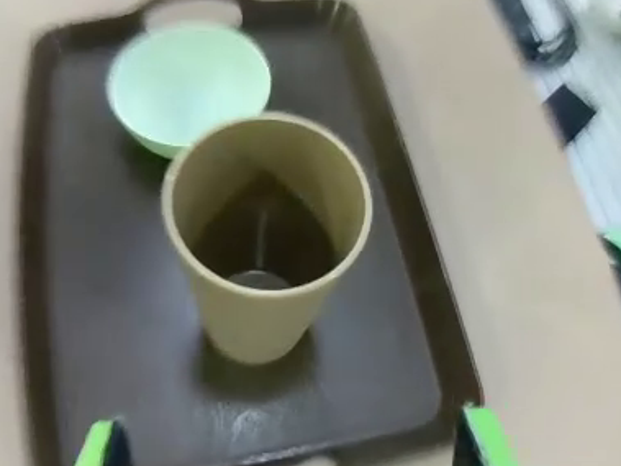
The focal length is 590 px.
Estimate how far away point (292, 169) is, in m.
0.291
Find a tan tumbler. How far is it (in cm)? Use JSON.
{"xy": [266, 201], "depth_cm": 32.0}
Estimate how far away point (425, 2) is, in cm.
55.7
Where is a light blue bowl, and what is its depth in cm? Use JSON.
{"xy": [181, 79], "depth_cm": 40.8}
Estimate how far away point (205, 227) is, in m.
0.309
